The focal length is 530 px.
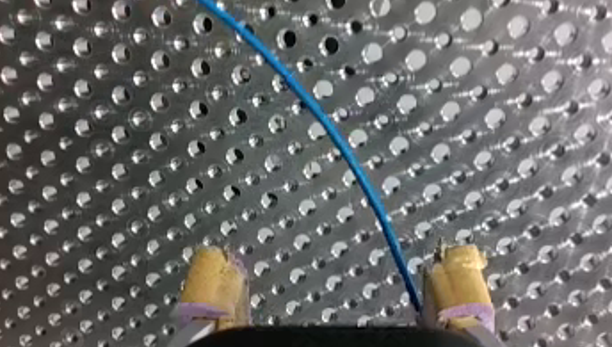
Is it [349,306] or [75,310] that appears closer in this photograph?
[349,306]

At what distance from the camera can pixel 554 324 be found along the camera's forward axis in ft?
0.86

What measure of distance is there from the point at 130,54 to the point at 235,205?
8.9cm

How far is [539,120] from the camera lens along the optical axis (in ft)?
0.78

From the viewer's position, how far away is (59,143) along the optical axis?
28.5cm

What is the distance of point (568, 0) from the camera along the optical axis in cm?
22.1

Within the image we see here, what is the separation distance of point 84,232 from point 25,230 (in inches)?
1.37

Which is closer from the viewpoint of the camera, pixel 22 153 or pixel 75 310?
pixel 22 153

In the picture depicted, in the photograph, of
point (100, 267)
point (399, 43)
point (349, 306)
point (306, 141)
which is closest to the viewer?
point (399, 43)

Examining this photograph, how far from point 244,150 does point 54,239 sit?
124 mm

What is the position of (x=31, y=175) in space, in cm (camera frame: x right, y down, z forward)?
(-14.7, 0.1, 29.5)

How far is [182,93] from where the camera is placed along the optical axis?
264 mm

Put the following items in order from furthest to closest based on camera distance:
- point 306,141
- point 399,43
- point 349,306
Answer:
point 349,306 > point 306,141 > point 399,43

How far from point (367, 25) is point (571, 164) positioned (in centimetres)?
11.2

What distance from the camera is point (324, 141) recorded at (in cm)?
25.8

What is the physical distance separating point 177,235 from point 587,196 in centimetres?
20.6

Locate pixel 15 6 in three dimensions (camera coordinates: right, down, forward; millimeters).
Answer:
(-139, -80, 267)

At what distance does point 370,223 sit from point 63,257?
6.83 inches

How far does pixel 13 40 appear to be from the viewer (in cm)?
27.4

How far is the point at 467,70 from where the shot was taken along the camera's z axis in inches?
9.29

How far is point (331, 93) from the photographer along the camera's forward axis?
9.84 inches

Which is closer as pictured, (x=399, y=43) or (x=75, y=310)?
(x=399, y=43)

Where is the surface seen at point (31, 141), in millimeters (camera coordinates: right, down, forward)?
(-143, -16, 287)
